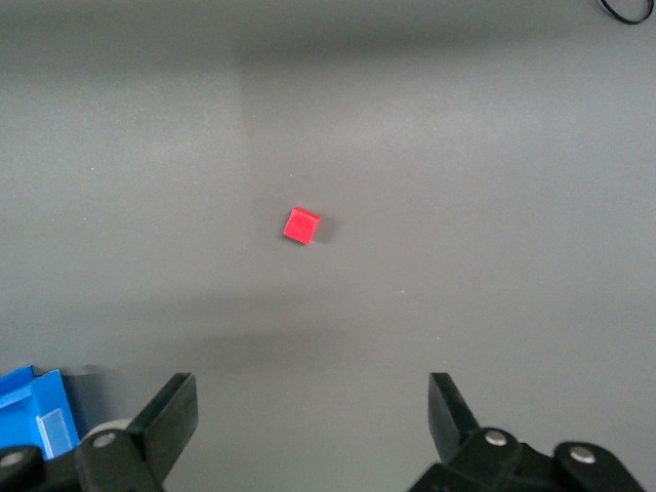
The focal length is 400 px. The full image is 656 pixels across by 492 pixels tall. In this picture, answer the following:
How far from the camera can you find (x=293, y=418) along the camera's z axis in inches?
22.99

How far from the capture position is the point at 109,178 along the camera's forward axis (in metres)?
0.53

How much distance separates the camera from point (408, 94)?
20.36 inches

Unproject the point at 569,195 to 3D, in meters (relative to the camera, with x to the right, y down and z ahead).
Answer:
(0.323, -0.071, 0.533)

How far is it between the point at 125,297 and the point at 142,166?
18.4 centimetres

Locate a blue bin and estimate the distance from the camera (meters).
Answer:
(36, 410), 0.475 meters

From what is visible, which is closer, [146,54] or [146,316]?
[146,54]

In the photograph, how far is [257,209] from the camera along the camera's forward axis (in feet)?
1.78

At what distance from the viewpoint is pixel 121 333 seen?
0.56 m

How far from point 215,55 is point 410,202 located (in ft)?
1.04

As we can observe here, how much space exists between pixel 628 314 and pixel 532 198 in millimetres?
223

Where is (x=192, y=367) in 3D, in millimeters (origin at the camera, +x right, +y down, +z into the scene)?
(-199, 173, 569)

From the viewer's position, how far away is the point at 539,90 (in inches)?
20.16

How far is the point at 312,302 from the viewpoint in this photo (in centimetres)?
56.1

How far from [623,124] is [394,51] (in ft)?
1.04

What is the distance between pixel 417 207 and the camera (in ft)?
1.77

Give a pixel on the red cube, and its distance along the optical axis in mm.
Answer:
(300, 226), 526 mm
